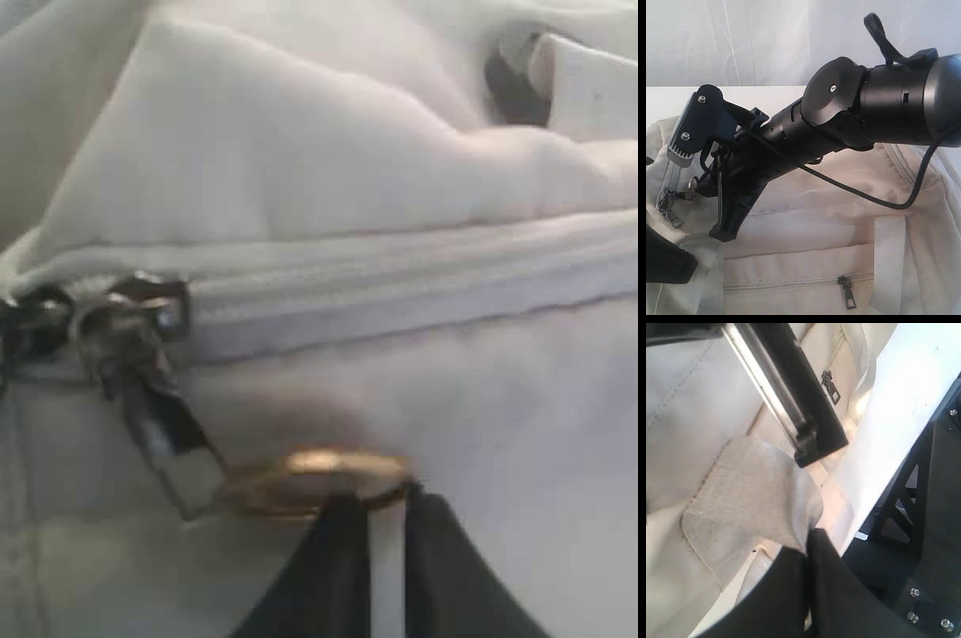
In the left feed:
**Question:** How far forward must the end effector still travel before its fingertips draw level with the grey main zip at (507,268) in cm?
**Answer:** 2.1 cm.

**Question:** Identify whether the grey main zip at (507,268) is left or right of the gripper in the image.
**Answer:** Right.

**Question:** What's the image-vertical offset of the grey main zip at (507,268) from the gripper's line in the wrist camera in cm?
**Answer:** 4.2 cm up.

